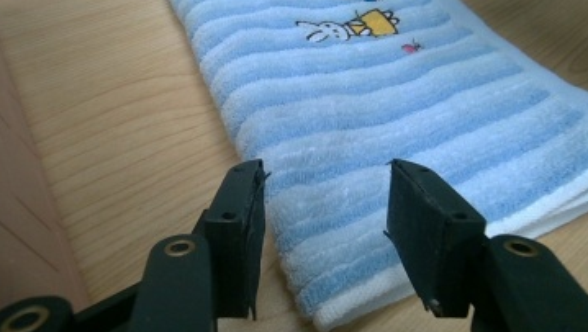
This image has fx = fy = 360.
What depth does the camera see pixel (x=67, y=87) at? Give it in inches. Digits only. 7.1
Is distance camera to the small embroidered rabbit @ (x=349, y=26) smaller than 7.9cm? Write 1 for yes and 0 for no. 0
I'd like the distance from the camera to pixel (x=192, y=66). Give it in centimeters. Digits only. 19.2
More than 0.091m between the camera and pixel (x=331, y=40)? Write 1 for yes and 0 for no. 1
